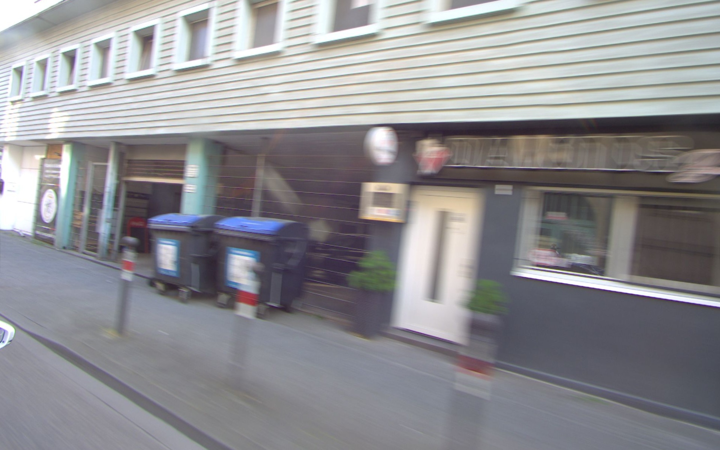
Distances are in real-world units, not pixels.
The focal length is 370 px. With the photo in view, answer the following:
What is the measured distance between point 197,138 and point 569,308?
273 inches

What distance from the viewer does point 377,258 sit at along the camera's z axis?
209 inches

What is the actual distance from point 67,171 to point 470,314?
39.1 ft

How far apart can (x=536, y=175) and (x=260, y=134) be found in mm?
4442

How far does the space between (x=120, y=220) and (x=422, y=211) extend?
8802mm

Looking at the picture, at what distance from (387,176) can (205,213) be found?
444cm

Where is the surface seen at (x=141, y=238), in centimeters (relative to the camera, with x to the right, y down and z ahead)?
(-715, 10, 1203)

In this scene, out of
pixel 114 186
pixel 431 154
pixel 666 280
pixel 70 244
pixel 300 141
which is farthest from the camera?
pixel 70 244

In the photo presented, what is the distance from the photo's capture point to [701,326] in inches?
145

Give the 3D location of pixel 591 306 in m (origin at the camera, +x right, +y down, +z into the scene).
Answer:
(2.57, 0.77, 4.13)

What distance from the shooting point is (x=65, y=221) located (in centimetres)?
1068

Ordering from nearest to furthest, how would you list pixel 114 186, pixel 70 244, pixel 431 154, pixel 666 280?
pixel 666 280, pixel 431 154, pixel 114 186, pixel 70 244

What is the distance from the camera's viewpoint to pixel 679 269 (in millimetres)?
3881

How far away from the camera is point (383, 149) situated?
5.04m

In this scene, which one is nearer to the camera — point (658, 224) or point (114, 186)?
point (658, 224)

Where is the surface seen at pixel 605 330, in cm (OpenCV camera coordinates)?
(268, 101, 407)

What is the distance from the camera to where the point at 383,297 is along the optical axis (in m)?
5.08

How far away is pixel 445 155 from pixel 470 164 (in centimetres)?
38

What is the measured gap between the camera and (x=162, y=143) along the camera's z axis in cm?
832

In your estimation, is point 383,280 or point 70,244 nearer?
point 383,280

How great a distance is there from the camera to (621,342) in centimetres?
402

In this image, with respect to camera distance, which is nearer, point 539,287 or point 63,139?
point 539,287

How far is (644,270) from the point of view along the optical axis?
404 cm
